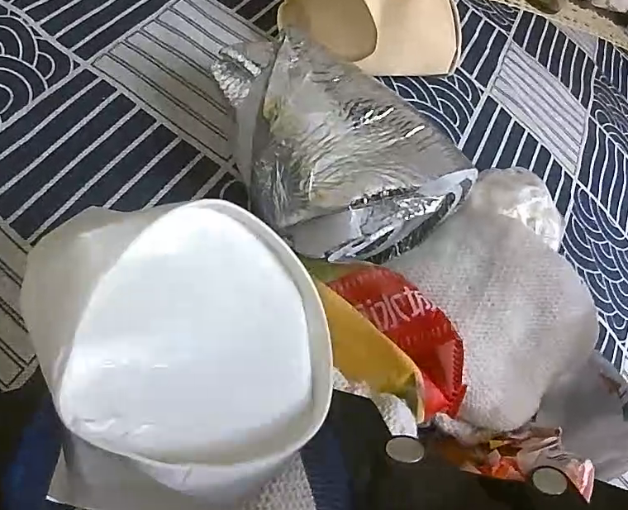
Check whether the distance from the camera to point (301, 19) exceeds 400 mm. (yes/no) no
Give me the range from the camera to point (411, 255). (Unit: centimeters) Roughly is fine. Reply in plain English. From the viewpoint of this photo, point (411, 255) is 16 cm away.
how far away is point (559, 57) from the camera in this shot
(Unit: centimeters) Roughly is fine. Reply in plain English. Point (559, 57) appears at a camera distance of 33 cm.
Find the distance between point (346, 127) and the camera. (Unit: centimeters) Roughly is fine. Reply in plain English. The distance from the camera to point (346, 127) is 15 cm.
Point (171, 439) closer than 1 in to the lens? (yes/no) no
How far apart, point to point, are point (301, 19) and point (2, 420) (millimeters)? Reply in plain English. The actual distance between point (301, 19) and point (2, 420) is close to 194 mm.
